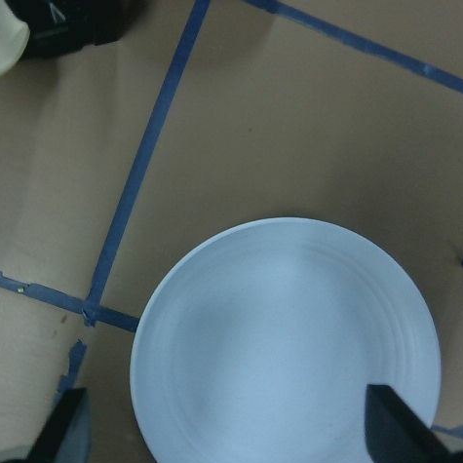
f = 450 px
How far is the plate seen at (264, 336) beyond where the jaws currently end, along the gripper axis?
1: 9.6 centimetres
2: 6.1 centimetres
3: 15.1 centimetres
3: 15.1 centimetres
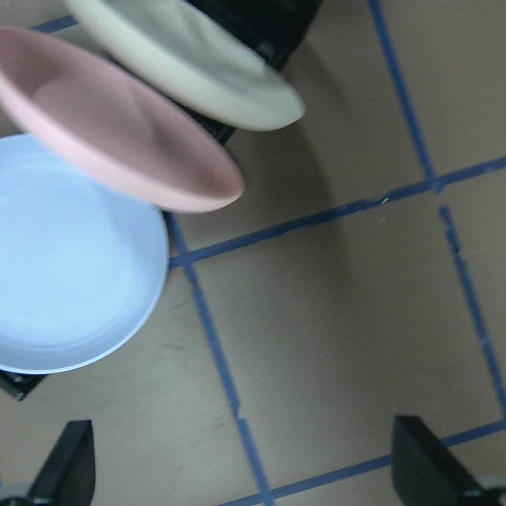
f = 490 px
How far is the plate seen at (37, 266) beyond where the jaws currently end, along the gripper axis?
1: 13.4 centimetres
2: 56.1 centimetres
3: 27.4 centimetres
3: 27.4 centimetres
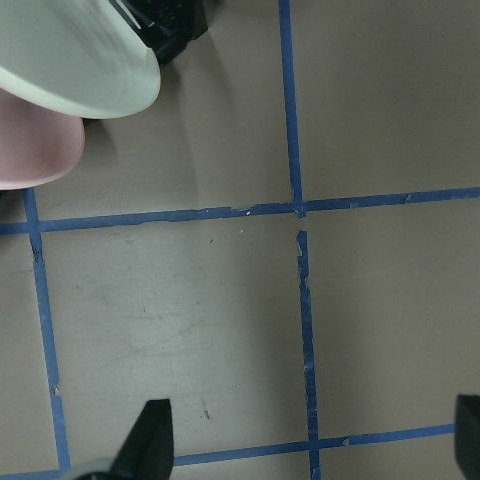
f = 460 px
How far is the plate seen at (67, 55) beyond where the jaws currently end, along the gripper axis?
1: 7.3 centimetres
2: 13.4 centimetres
2: 13.4 centimetres
